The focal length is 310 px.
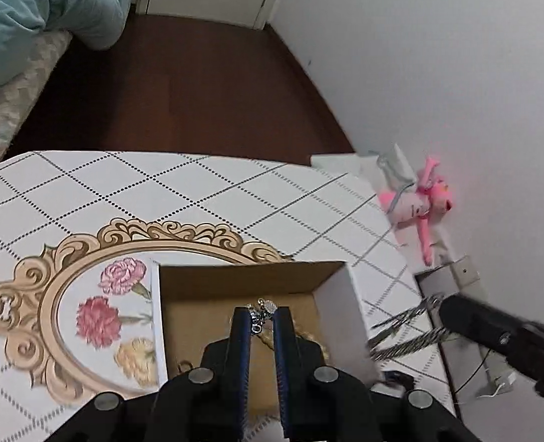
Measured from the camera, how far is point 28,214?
9.83 inches

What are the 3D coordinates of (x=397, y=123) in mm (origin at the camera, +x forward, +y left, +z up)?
(992, -446, 350)

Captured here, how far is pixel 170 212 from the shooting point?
322 mm

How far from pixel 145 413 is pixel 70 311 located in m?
0.212

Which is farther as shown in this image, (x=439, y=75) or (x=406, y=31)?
(x=406, y=31)

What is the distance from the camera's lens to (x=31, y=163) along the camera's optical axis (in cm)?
28.1

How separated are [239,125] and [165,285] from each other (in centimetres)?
103.8

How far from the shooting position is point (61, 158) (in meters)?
0.302

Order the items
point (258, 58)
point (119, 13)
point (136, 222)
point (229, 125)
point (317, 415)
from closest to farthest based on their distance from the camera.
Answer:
1. point (317, 415)
2. point (136, 222)
3. point (119, 13)
4. point (229, 125)
5. point (258, 58)

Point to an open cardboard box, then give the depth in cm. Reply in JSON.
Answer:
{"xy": [337, 291], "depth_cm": 29.0}

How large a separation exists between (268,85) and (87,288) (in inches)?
56.52

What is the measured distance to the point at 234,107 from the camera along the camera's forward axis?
1243 mm

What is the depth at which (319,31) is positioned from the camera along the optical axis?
4.537ft

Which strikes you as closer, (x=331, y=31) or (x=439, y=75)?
(x=439, y=75)

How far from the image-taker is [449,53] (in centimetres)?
74.4

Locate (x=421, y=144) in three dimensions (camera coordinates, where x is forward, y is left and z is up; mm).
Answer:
(901, -492, 253)

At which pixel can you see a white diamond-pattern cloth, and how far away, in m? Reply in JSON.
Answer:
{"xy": [157, 186], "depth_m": 0.334}

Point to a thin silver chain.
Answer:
(263, 313)

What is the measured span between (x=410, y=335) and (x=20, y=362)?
433 mm

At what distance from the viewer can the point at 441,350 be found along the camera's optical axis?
816 millimetres
